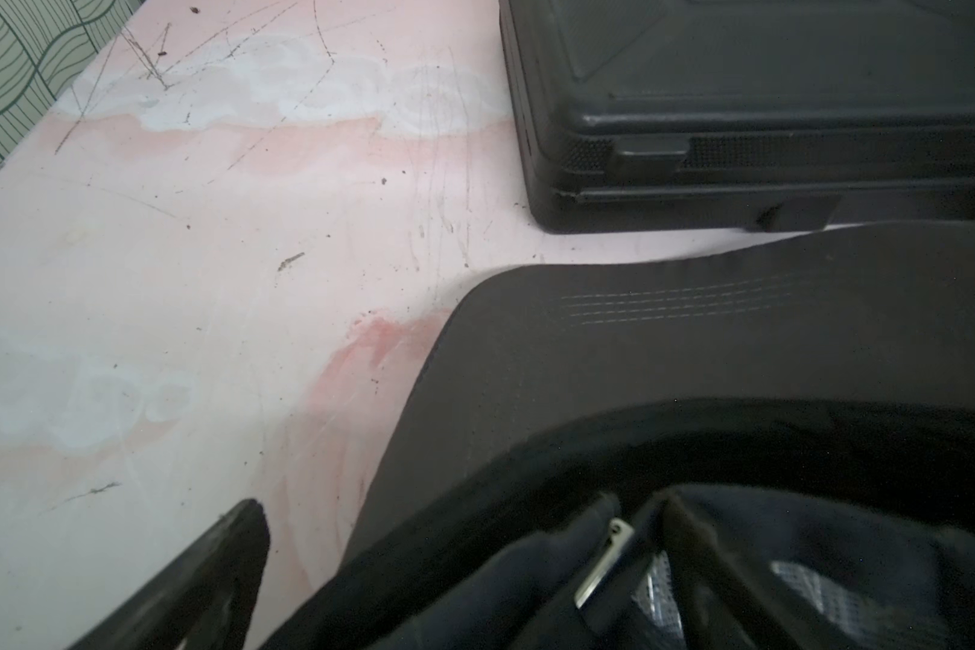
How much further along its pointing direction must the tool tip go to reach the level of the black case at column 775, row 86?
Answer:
Roughly 0.102m.
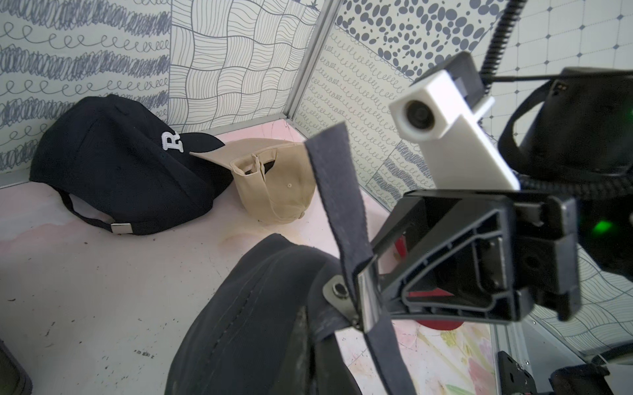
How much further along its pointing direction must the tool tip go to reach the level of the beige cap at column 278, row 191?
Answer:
Roughly 0.328m.
